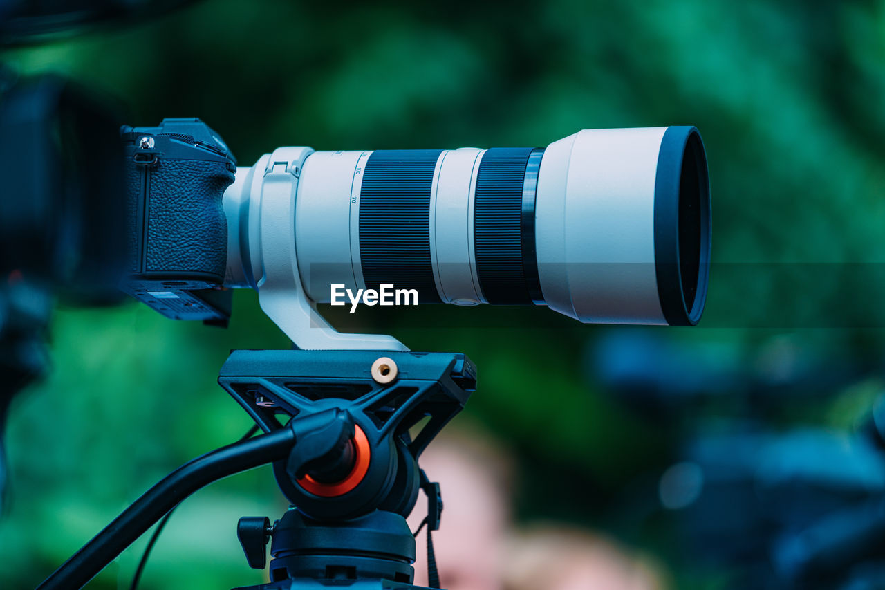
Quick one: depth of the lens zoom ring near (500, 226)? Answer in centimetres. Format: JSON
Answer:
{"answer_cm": 75.5}
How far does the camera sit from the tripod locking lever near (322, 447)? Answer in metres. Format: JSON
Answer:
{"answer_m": 0.680}
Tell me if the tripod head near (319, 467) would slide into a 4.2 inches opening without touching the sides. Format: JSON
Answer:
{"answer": false}
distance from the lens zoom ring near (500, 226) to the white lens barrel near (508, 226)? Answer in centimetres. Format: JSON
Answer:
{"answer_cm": 0.4}
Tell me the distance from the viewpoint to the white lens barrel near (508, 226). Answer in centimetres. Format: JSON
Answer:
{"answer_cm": 75.6}
